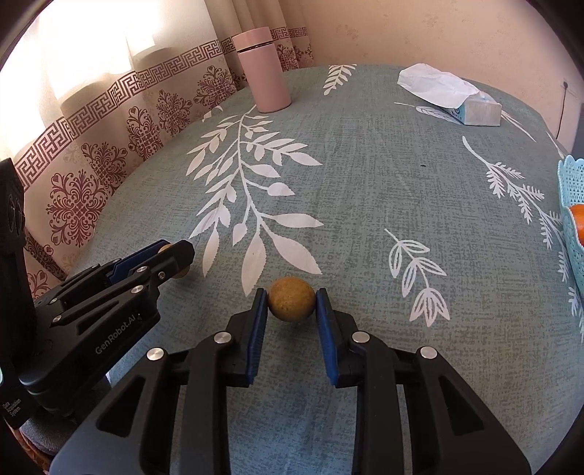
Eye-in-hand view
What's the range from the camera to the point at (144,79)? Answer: Approximately 12 in.
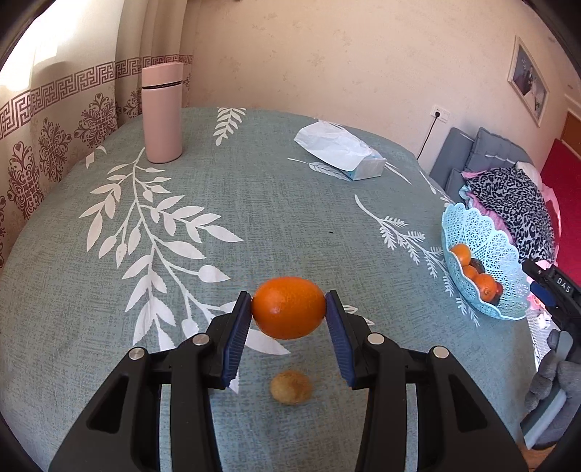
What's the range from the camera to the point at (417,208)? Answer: Approximately 14 in.
